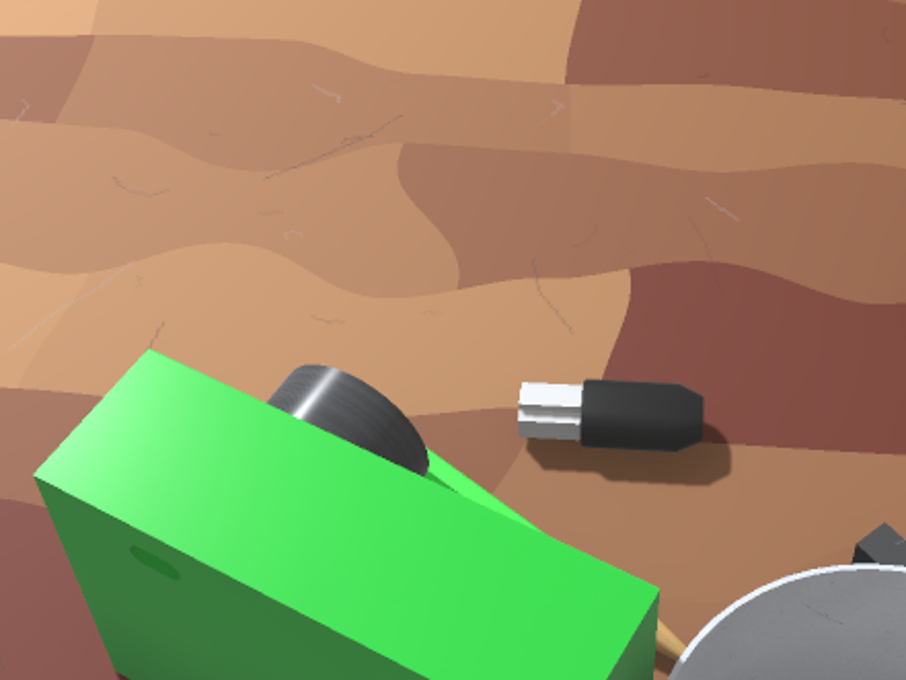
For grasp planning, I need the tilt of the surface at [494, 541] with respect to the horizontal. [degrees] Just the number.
0
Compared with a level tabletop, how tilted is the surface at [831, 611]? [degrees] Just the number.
89
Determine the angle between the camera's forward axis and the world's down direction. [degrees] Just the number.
40
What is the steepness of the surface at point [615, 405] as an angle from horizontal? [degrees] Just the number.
1
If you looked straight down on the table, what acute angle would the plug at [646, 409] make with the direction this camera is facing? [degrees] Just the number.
80
